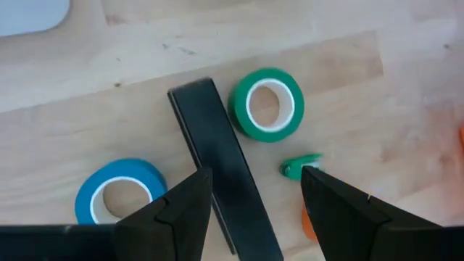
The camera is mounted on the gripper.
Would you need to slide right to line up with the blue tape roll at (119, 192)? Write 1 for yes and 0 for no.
0
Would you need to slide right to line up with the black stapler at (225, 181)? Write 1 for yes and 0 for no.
0
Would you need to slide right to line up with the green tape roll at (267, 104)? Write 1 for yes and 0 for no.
1
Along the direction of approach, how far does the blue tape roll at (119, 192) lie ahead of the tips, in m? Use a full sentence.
In the pointing direction, the distance still to close between the jaws and the blue tape roll at (119, 192) is 0.063 m.
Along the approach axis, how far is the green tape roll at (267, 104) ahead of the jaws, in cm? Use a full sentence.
Along the tool axis, the green tape roll at (267, 104) sits beyond the tool tip by 11.7 cm.
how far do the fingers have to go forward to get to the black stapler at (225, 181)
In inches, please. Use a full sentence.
Looking down the gripper's axis, the fingertips are behind the black stapler at (225, 181) by 1.7 in.
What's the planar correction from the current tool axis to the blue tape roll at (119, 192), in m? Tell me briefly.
You'd move 0.102 m left and 0.054 m down.
